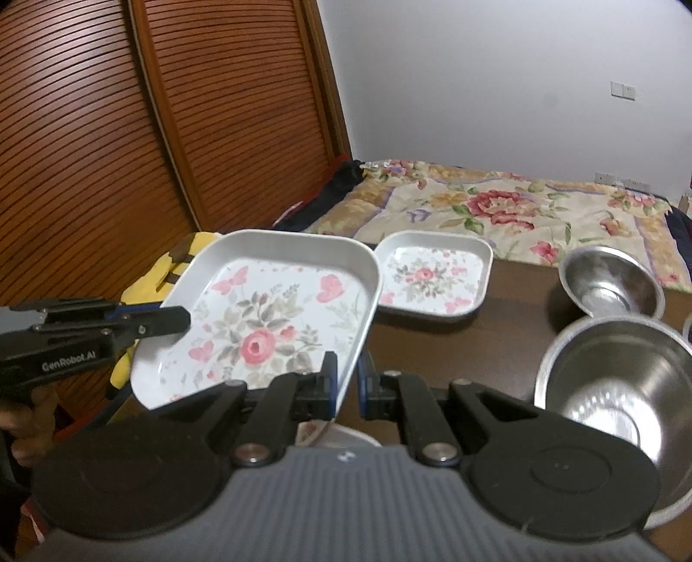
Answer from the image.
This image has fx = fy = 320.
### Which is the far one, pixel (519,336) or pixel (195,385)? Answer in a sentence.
Pixel (519,336) is the farther one.

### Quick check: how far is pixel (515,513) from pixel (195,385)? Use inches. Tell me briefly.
About 6.4 in apart.

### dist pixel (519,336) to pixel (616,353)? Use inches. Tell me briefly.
Best guess: 3.9 in.

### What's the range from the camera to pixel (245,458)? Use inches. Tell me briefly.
Looks like 2.1 in.

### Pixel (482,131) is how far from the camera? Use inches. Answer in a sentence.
I'd say 65.8 in.

